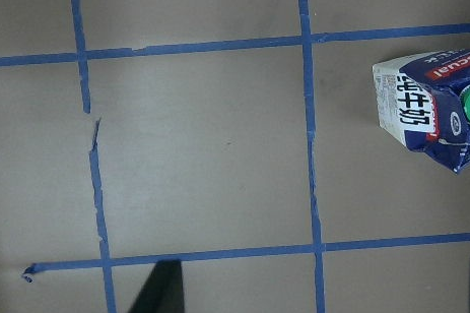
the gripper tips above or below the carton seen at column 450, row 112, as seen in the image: below
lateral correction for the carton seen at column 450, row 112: right
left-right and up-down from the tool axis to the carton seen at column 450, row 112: 107 millimeters to the right / 25 millimeters up
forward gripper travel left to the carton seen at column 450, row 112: 193 millimeters
